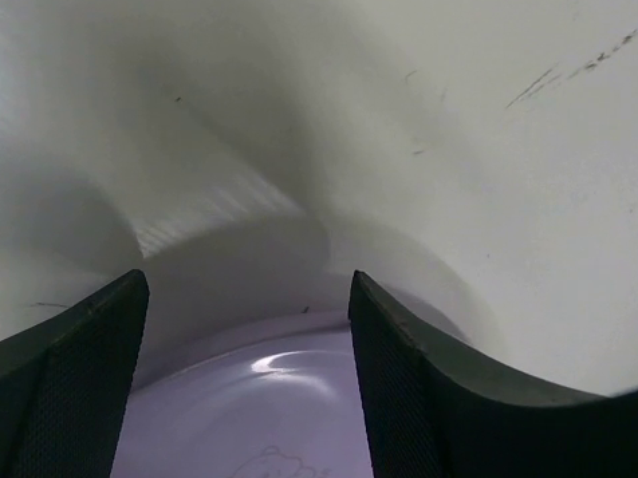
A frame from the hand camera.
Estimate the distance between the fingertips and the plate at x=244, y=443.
3.0in, roughly.
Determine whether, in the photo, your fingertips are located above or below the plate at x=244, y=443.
The fingertips appear above the plate at x=244, y=443 in the photo.
